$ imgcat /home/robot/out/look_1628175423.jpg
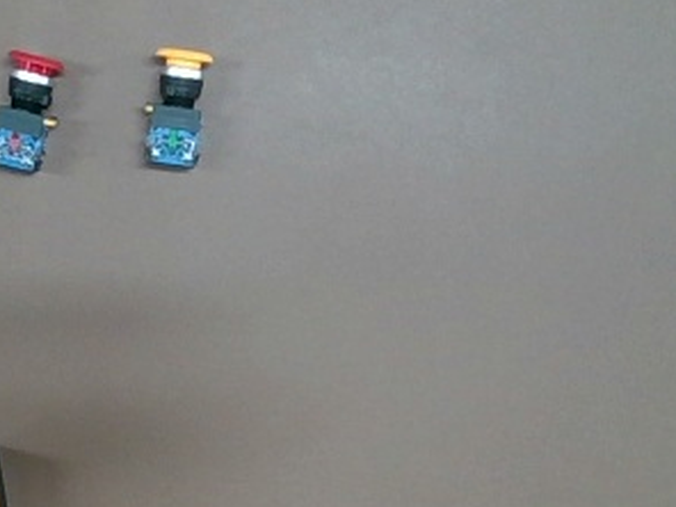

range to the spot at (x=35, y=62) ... 57cm.
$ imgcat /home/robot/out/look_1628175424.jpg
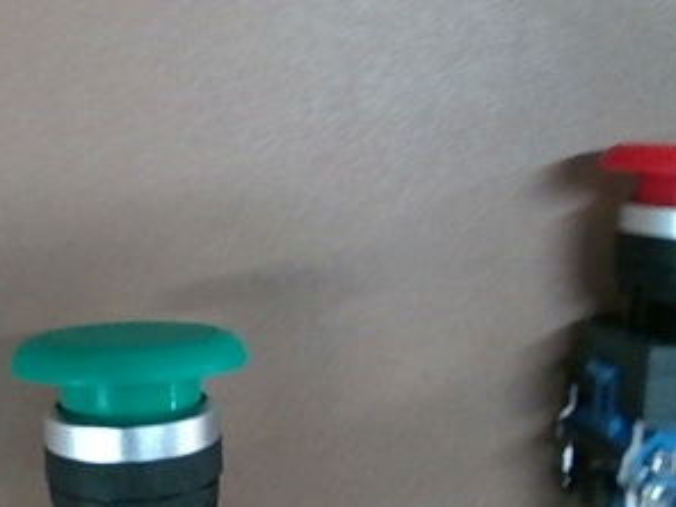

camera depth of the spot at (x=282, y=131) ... 19cm.
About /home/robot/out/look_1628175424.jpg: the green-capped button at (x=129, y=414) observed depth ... 13cm.
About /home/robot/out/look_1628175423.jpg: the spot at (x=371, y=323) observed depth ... 65cm.
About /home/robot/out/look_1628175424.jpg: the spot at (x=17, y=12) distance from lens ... 17cm.
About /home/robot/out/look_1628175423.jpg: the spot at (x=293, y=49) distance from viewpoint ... 62cm.
